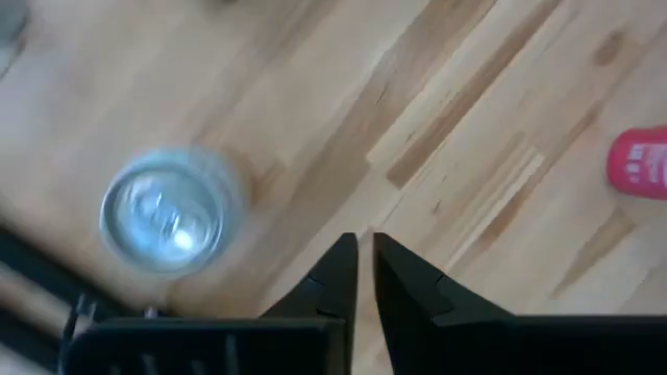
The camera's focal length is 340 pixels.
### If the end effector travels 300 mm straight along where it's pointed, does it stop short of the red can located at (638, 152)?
Nope

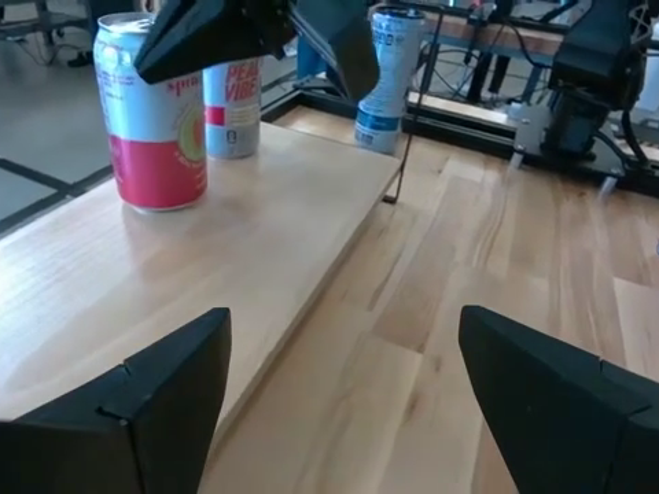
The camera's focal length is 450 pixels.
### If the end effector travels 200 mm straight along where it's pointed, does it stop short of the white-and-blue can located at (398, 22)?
Yep

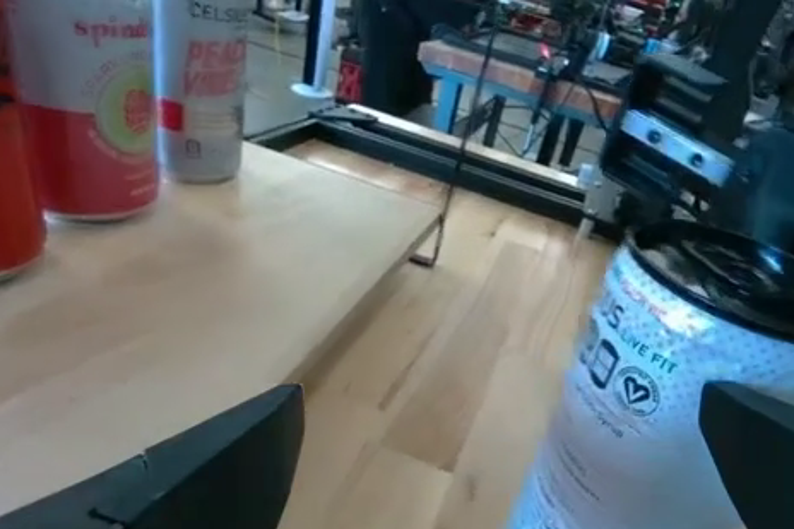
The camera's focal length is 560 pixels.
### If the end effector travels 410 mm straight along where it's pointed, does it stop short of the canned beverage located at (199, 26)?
Nope

